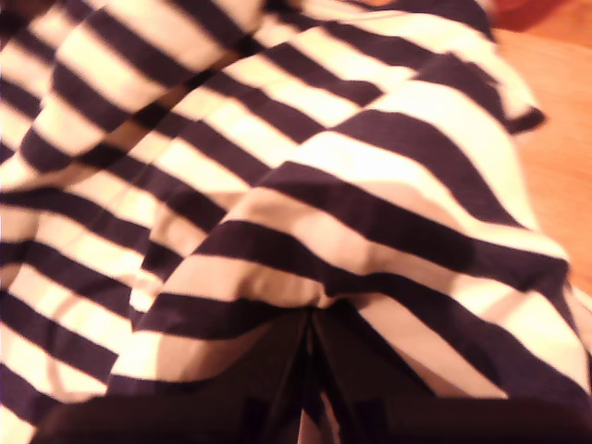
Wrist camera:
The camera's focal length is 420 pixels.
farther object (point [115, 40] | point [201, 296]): point [115, 40]
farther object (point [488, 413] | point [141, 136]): point [141, 136]
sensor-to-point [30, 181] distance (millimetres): 145
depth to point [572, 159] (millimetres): 140
